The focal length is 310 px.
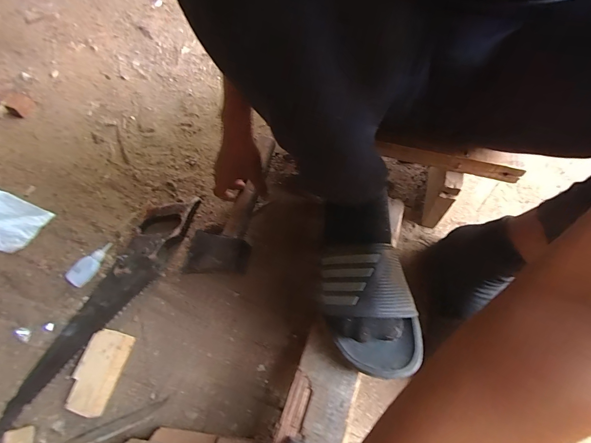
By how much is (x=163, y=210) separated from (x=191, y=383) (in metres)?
0.29

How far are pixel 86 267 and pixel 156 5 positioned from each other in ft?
2.81

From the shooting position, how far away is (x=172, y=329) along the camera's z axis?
18.27 inches

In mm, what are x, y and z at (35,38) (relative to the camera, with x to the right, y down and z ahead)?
(-750, -527, 890)

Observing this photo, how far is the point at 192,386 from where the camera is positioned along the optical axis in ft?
1.41

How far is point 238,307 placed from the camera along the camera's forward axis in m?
0.47

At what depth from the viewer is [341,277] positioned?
35.0cm

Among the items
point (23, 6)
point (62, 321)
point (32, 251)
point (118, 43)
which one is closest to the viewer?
point (62, 321)

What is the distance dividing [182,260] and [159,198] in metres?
0.15

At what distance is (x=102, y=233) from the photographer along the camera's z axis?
550mm

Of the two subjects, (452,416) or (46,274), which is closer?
(452,416)

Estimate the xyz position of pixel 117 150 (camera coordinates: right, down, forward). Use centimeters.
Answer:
(-36.9, -14.8, 64.0)

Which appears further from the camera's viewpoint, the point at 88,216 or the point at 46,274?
the point at 88,216

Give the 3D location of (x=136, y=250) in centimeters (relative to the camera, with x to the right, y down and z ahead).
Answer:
(-25.9, 4.7, 50.4)

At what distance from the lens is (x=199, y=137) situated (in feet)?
2.17

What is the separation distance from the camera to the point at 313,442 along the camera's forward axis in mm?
310

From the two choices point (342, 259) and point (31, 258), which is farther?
point (31, 258)

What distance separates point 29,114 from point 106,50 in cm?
28.0

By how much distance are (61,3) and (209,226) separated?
41.01 inches

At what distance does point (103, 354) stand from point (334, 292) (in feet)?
1.12

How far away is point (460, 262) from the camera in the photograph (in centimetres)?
42.3

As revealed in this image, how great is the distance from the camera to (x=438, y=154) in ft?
1.41

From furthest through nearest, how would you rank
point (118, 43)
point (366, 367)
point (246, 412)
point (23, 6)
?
point (23, 6)
point (118, 43)
point (246, 412)
point (366, 367)
